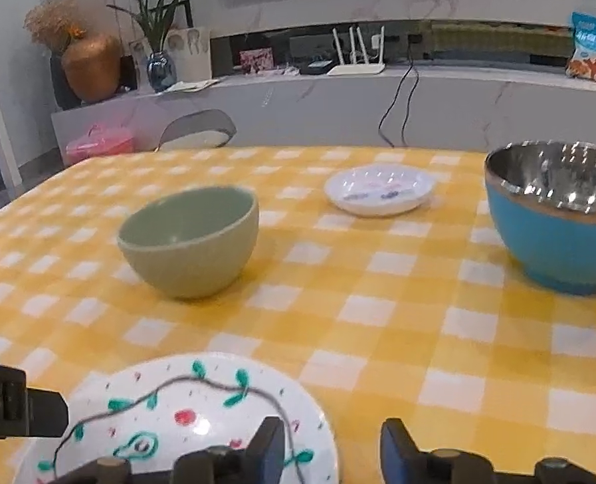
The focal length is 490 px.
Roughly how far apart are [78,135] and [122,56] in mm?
450

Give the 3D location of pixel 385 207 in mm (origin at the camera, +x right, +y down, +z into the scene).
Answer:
(69, -28, 396)

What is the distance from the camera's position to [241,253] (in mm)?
315

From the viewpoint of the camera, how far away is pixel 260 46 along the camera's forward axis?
6.638 feet

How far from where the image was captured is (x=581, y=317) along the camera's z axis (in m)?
0.258

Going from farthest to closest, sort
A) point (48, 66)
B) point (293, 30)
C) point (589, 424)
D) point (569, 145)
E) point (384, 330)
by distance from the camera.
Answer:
point (48, 66) > point (293, 30) > point (569, 145) > point (384, 330) > point (589, 424)

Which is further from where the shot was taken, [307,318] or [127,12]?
[127,12]

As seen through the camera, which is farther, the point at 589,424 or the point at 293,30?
the point at 293,30

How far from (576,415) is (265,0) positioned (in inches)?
79.97

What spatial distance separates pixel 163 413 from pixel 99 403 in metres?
0.037

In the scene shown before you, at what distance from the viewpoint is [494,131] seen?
1.540 meters

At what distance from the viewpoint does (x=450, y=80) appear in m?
1.524

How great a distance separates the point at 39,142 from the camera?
2.489 meters

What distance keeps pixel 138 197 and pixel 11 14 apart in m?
2.445

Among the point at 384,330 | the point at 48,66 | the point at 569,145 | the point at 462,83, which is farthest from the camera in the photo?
the point at 48,66

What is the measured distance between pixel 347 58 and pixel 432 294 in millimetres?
1702

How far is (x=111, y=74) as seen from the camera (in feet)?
7.361

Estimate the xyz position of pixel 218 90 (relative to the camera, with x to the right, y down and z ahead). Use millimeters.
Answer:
(-313, -599, 1893)

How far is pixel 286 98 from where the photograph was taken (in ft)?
5.891

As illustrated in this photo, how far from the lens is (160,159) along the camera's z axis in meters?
0.663

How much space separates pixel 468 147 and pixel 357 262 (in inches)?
55.40

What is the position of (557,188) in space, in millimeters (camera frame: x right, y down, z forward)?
(175, -41, 308)

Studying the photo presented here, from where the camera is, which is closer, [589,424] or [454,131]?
[589,424]
